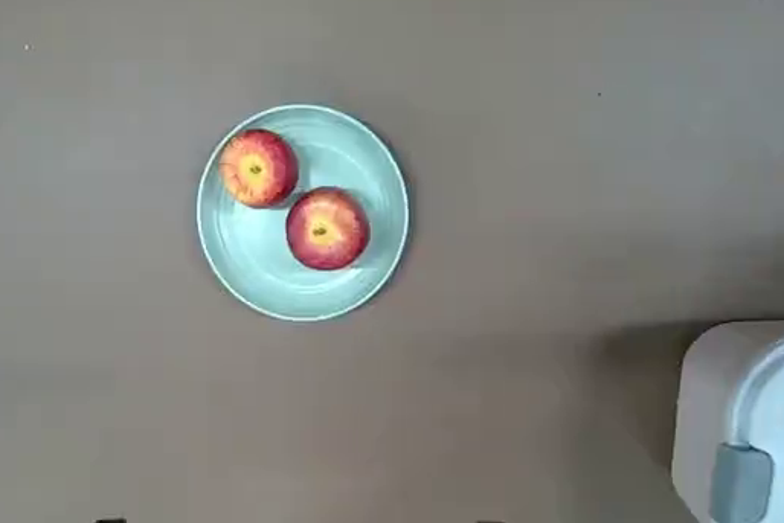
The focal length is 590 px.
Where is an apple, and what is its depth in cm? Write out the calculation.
Location: (328, 232)
Edge pixels: (308, 192), (345, 266)
Apparent size = sqrt((345 - 308)^2 + (266 - 192)^2) = 83 px
Actual size ≈ 7.1 cm
Distance = focal length * actual size / apparent size = 590 * 7.1 / 83 = 50.5 cm
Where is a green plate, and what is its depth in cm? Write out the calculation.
Location: (339, 154)
Edge pixels: (302, 105), (302, 320)
Apparent size = 320 - 105 = 215 px
Actual size ≈ 20.0 cm
Distance = focal length * actual size / apparent size = 590 * 20.0 / 215 = 54.9 cm
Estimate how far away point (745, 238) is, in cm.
54.5
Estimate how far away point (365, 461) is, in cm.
63.1
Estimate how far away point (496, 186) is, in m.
0.556
